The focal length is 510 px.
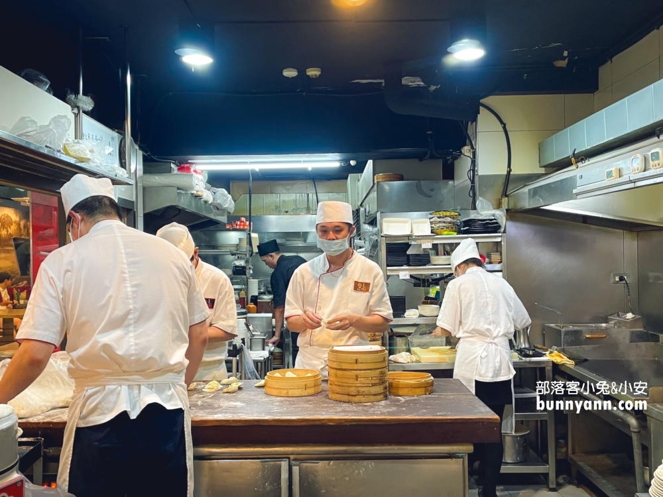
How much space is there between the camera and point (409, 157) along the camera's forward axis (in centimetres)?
522

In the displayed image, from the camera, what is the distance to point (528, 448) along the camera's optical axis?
395 centimetres

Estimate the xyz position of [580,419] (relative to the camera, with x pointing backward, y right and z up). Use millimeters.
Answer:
(-4035, 1966, -1348)

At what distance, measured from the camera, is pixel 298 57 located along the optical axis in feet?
13.6

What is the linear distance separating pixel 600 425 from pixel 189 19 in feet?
13.8

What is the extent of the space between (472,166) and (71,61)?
342 cm

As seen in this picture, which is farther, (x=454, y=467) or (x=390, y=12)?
(x=390, y=12)

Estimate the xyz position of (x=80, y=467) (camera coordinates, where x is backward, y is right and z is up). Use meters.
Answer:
(-1.68, -0.82, -0.72)

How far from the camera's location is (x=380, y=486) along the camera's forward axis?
194 centimetres

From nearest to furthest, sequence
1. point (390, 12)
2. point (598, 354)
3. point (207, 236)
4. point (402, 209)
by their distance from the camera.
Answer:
point (390, 12) < point (598, 354) < point (402, 209) < point (207, 236)

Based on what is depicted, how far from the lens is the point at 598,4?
3326 millimetres

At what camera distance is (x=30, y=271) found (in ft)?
9.93

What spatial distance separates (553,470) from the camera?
3.76 meters

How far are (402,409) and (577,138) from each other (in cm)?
286

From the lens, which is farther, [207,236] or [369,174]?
[207,236]

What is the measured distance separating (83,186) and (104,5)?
2.02 m

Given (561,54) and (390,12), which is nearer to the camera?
(390,12)

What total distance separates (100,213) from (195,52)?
5.94ft

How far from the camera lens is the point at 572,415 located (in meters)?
4.03

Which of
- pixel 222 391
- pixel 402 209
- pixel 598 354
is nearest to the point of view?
pixel 222 391

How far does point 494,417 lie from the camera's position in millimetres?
1905

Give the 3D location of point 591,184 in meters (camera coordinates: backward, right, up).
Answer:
(-3.32, 1.69, 0.42)

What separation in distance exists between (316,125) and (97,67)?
1960 mm
